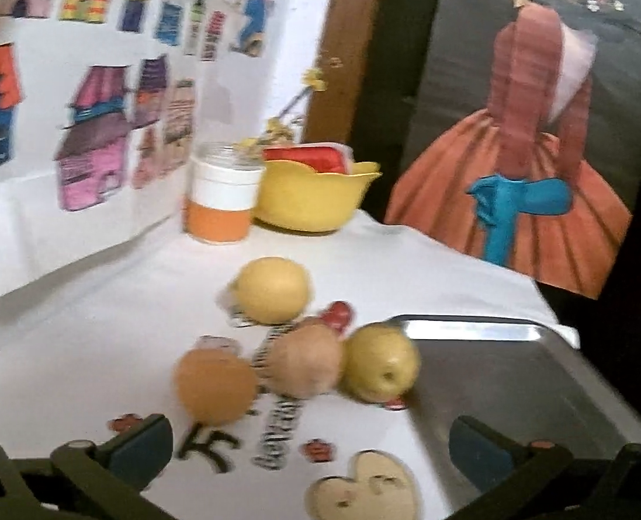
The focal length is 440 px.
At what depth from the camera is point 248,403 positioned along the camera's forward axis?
8.99 inches

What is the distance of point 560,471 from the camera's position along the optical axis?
7.6 centimetres

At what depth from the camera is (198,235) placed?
493 mm

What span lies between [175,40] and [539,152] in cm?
81.3

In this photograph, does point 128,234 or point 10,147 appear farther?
point 128,234

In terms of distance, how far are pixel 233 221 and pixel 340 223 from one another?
169mm

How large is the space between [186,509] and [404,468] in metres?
0.128

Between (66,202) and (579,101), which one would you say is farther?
(579,101)

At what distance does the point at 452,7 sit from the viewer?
0.796 m

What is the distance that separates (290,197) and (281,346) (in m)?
0.313

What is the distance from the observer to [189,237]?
50.0 centimetres

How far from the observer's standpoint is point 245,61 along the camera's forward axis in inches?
21.98

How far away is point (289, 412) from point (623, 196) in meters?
1.011

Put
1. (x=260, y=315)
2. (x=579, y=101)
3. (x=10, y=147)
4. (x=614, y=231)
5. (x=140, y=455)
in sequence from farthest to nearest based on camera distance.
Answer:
(x=614, y=231), (x=579, y=101), (x=260, y=315), (x=10, y=147), (x=140, y=455)

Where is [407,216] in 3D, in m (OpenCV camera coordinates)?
(0.197, -0.102, 0.969)

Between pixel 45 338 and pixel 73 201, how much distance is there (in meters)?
0.104

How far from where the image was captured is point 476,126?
2.876ft

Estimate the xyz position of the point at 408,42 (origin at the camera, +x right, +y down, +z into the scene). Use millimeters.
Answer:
(187, -472, 837)

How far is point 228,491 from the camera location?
0.620ft

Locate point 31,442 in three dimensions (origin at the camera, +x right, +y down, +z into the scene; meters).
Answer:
(-0.154, 0.092, 0.176)

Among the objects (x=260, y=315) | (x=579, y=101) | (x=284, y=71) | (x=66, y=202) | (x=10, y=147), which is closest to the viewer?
(x=10, y=147)

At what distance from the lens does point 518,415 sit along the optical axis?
296 millimetres

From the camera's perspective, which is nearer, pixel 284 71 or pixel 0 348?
pixel 0 348
